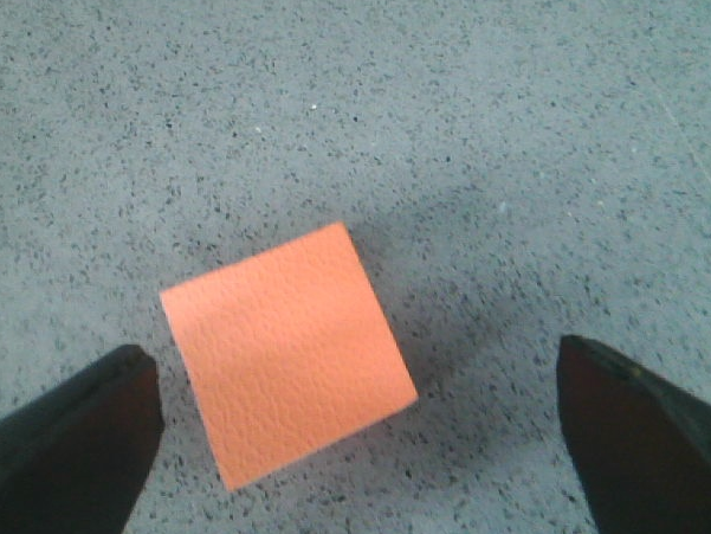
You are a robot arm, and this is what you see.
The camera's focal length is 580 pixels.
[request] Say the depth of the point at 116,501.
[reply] Roughly 0.089 m.
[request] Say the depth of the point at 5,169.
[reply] Roughly 0.249 m.
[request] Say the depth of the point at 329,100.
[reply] Roughly 0.266 m.
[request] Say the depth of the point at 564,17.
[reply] Roughly 0.284 m.
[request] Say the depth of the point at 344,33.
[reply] Roughly 0.277 m.
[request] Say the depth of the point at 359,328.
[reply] Roughly 0.172 m.
